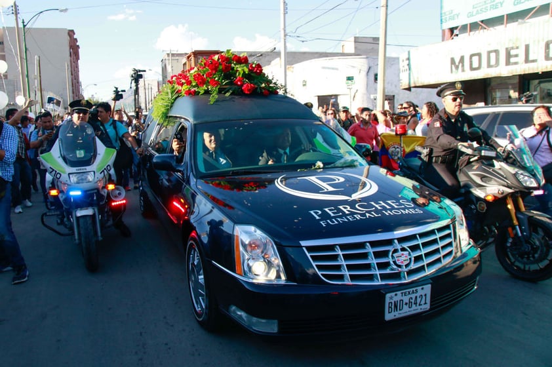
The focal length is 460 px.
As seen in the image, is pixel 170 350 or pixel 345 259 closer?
pixel 345 259

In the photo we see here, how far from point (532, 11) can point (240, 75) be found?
1108 centimetres

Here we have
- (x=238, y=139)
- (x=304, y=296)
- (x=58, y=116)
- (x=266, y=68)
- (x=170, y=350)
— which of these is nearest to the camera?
(x=304, y=296)

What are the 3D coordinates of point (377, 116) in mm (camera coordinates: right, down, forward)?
(2596, -1706, 11664)

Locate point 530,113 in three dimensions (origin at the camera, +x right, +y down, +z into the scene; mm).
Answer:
(4005, -1098, 7156)

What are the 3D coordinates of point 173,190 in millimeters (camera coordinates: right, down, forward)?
(-1046, 70, 4641)

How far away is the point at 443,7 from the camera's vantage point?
643 inches

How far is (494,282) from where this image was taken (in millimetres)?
4562

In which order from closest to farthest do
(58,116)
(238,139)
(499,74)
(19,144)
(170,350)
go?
(170,350) → (238,139) → (19,144) → (499,74) → (58,116)

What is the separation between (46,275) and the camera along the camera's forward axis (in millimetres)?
5105

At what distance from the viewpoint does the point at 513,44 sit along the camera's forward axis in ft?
40.2

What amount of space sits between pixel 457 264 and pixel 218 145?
2.40 m

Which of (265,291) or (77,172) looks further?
(77,172)

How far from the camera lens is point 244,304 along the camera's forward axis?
2.90m

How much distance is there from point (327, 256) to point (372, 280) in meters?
0.32

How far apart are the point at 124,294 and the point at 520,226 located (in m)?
3.93

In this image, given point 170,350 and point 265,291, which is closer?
point 265,291

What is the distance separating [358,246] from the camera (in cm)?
288

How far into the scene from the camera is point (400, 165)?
6.13m

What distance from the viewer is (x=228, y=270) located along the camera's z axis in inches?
119

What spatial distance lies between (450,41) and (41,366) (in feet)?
47.1

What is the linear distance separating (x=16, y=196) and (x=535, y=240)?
863 centimetres

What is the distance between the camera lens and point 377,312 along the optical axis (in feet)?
9.27
